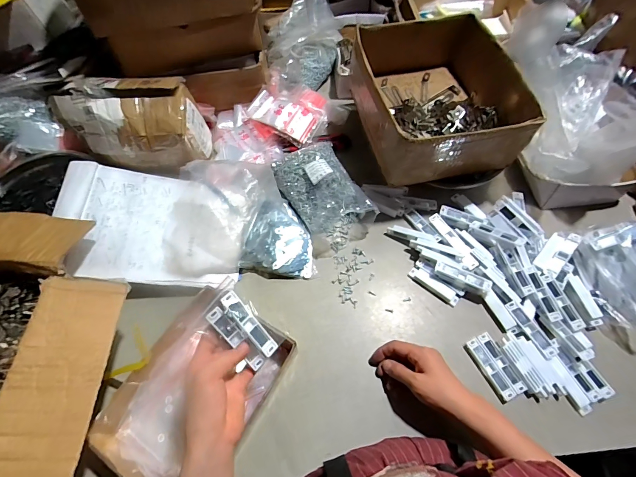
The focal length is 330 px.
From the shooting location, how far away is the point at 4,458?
1.091 ft

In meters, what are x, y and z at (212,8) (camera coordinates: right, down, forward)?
(-0.186, -0.405, 0.570)

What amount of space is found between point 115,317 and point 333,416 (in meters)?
0.342

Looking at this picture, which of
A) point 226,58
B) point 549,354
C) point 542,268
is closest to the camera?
point 549,354

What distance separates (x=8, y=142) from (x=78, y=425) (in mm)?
563

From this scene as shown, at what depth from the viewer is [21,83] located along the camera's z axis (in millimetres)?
613

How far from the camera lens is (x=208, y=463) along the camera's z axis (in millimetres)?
323

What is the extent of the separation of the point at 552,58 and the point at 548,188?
23.6 cm

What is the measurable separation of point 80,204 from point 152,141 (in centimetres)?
16.5

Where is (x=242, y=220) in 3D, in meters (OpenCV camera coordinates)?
(-0.134, -0.032, 0.576)

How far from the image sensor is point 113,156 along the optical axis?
598 millimetres

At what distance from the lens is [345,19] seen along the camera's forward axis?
83.7 centimetres

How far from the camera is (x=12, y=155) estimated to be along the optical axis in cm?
62.6

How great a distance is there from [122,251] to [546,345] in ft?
2.334

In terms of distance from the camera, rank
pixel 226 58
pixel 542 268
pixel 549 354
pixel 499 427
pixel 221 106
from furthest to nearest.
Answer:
1. pixel 221 106
2. pixel 226 58
3. pixel 542 268
4. pixel 549 354
5. pixel 499 427

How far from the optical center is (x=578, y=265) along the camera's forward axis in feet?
1.939

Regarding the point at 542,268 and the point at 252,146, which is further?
the point at 252,146

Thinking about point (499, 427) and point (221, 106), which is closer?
point (499, 427)

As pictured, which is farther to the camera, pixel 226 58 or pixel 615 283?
pixel 226 58

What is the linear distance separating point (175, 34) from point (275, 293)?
1.659ft

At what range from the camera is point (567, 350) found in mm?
533

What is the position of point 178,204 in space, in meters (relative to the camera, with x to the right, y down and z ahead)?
(-0.261, -0.064, 0.611)

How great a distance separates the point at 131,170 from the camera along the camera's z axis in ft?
2.056
